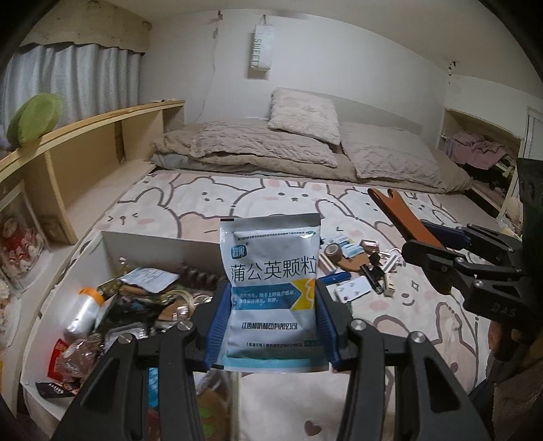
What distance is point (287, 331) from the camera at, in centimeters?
about 10.4 cm
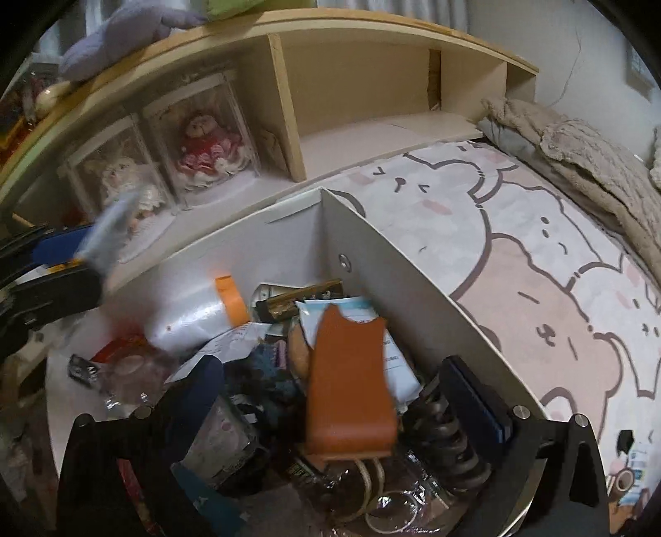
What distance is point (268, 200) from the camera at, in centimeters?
about 37.3 cm
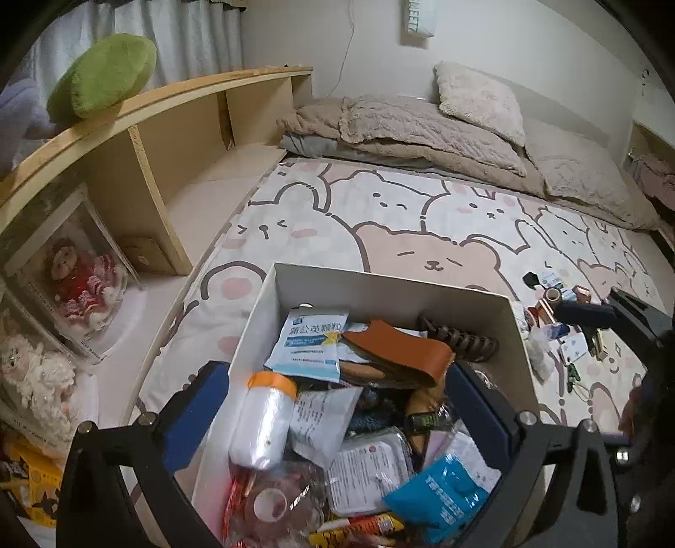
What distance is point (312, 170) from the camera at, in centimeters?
about 66.5 cm
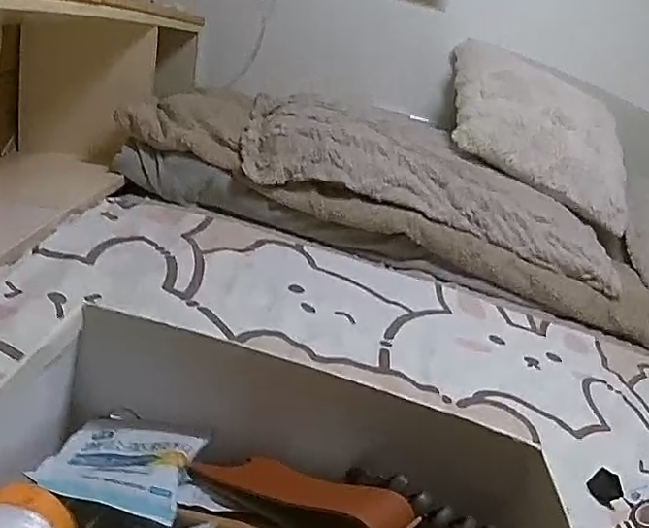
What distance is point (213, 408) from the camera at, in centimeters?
about 30.4 cm
